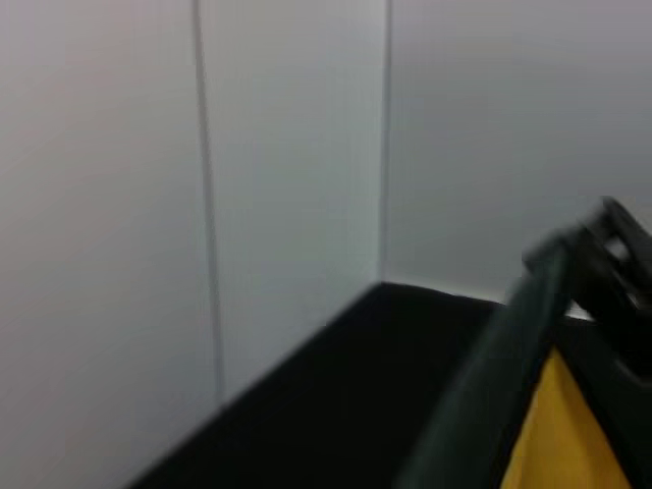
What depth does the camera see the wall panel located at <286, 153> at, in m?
0.684 m.
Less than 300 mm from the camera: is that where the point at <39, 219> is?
No.
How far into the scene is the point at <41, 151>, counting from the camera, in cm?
41.2 cm.
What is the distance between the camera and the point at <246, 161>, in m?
0.619 m.
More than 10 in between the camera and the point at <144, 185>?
Yes.
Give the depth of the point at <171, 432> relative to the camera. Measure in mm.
604 mm.
